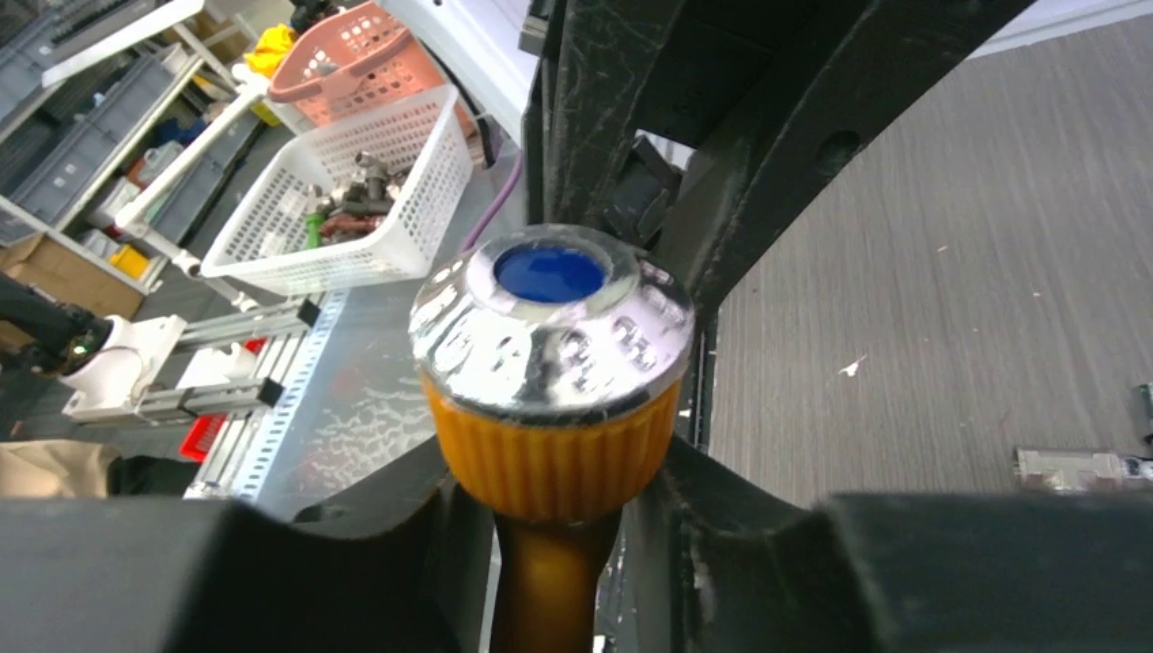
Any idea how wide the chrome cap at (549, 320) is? approximately 3.9 centimetres
